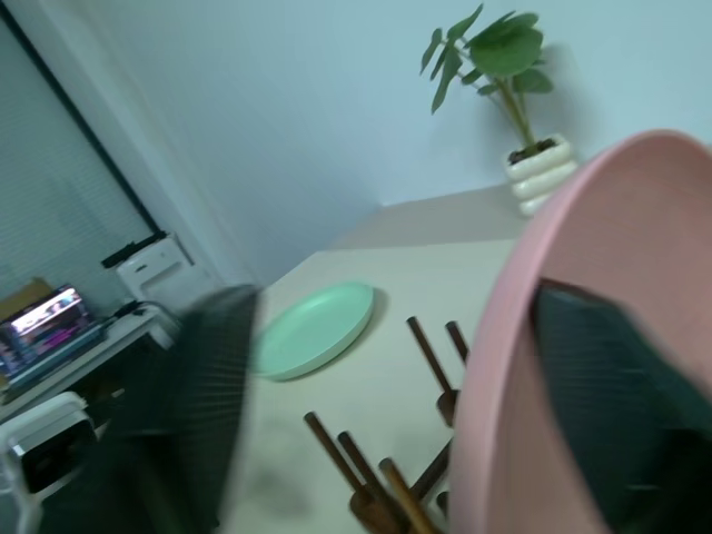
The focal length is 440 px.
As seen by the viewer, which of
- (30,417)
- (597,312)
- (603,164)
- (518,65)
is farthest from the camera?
(518,65)

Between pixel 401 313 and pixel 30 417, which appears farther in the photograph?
pixel 401 313

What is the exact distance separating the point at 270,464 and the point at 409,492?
192 mm

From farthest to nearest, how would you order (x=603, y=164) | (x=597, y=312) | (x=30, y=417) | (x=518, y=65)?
(x=518, y=65) → (x=30, y=417) → (x=603, y=164) → (x=597, y=312)

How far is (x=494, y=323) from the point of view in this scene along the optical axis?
9.2 cm

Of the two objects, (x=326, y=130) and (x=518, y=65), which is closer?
(x=518, y=65)

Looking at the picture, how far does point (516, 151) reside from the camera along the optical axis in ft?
1.989

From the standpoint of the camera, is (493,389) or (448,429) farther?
(448,429)

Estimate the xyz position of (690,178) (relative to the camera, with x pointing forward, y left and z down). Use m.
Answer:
(0.148, -0.116, -0.031)

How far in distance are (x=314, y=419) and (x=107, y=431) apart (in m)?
0.217

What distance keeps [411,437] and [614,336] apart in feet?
0.971

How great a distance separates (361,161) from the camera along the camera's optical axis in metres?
0.950

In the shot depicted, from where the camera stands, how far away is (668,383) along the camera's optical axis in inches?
2.50

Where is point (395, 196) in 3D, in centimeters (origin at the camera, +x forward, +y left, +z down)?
(93.8, -9.6, -15.4)

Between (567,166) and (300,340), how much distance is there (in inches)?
16.08

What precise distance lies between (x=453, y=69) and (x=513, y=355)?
1.813 feet

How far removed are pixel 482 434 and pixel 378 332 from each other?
0.432m

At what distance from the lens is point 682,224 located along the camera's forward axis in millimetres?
152

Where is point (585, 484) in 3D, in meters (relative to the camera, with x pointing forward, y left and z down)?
(0.077, -0.041, 0.038)

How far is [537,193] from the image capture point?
56.7 cm

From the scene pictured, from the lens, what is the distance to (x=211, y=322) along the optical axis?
0.079 m

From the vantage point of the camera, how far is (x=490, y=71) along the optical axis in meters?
0.507

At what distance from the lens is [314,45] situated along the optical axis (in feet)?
2.788
